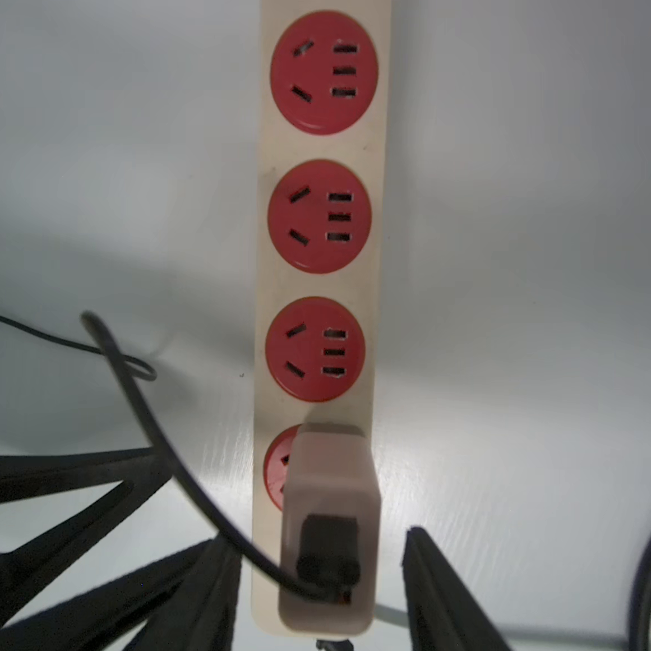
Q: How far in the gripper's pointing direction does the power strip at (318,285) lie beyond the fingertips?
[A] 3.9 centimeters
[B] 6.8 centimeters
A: B
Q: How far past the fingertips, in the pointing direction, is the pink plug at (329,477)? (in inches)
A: 0.4 inches.
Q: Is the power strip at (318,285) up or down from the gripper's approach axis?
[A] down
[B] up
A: B
